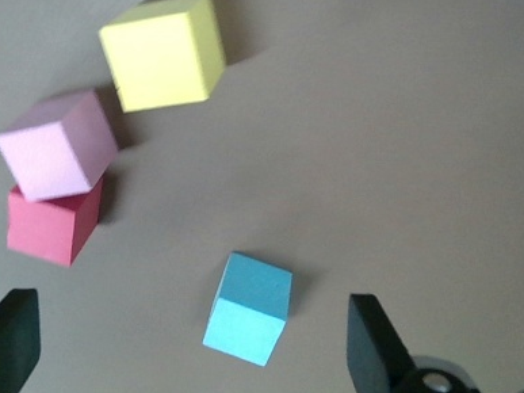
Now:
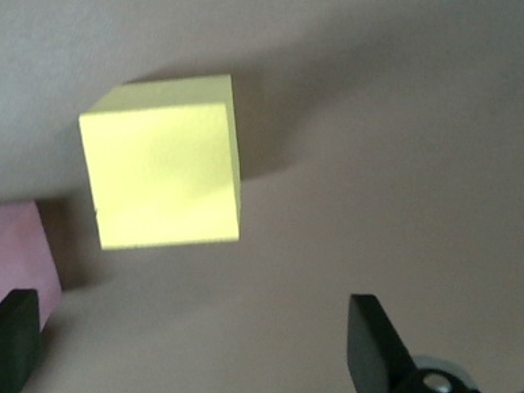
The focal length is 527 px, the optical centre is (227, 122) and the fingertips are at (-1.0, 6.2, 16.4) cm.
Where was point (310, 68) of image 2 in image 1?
out of view
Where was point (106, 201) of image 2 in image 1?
[123, 81]
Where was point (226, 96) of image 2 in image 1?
[198, 10]
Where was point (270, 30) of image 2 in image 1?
out of view
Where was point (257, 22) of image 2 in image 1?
out of view
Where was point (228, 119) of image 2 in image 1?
[192, 24]
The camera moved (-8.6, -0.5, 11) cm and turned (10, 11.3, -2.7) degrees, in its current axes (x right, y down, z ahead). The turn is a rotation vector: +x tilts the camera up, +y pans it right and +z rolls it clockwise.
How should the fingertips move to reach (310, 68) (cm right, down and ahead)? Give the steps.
In image 1: out of view, so can't triangulate
Depth ~ 26.9 cm
Right of the camera = (x - centre x) * depth / focal length = (310 - 227) * 26.9 / 527 = 4.2 cm
Down from the camera = (y - centre y) * depth / focal length = (68 - 122) * 26.9 / 527 = -2.8 cm
Offset = (right, down, depth) - fingertips = (4.2, -2.8, 26.9) - (-1.0, 6.2, 16.4) = (5.2, -9.0, 10.5) cm
Would closing now pinch that exact spot? no
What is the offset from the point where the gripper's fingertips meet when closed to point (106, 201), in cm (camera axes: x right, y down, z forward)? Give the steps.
In image 1: (123, 81)
Lens distortion: small
With the camera's turn undone = (123, 81) rotated by (-10, -11.3, 2.7) degrees = (9, 166)
Parallax in x = 9 - 106 = -97 px
Pixels from centre = 9 - 227 = -218 px
Depth = (focal length * move right - pixels from centre * move ahead) / parallax = (527 * (-8.6) - (-218) * 11) / (-97) = (-4532.2 - (-2398)) / (-97) = -2134.2 / (-97) = 22.0 cm
Right of the camera = (x - centre x) * depth / focal length = (106 - 227) * 22.0 / 527 = -5.1 cm
Down from the camera = (y - centre y) * depth / focal length = (201 - 122) * 22.0 / 527 = 3.3 cm
Offset = (right, down, depth) - fingertips = (-5.1, 3.3, 22.0) - (-1.0, 6.2, 16.4) = (-4.1, -2.9, 5.6) cm
Would closing now pinch that exact spot? no
